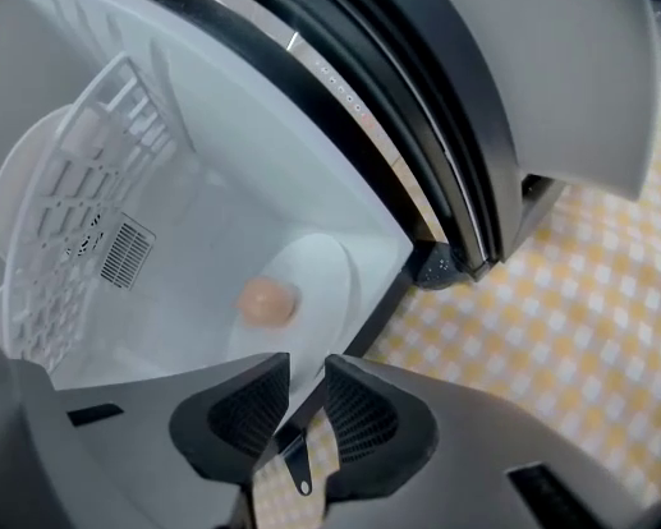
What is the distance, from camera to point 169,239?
0.669 ft

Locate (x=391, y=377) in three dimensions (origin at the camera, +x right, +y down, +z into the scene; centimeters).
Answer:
(3.0, 5.3, 8.2)

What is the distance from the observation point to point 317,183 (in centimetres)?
12.1

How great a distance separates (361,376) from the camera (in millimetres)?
86

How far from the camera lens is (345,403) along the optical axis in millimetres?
90

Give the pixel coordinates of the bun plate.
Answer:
(325,279)

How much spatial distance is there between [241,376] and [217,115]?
148 mm

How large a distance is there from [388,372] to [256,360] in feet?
0.217

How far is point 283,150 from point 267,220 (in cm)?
16.8

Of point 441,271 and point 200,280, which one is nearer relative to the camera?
point 441,271

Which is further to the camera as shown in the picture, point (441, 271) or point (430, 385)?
point (441, 271)

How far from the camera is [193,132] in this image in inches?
5.00

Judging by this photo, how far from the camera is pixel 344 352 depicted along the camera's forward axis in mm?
122

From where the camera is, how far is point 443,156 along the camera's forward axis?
0.070 m

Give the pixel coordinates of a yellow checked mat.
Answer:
(613,325)

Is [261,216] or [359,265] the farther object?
[261,216]

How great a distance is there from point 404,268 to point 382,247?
0.068 feet

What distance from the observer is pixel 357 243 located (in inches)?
5.81

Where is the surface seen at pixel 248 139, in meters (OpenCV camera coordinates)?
(-0.052, -0.083, 0.107)
